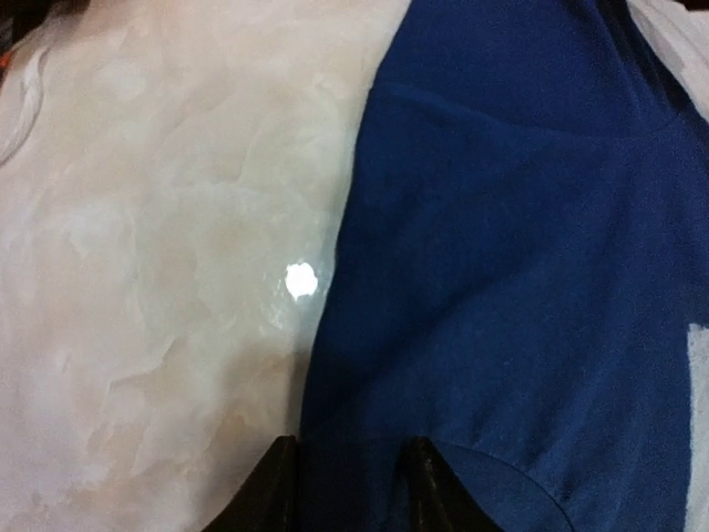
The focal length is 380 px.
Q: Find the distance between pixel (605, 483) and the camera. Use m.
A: 0.097
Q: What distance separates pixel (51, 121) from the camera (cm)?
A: 10.5
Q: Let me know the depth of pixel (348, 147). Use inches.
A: 4.7
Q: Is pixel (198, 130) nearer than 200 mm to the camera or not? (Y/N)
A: Y.
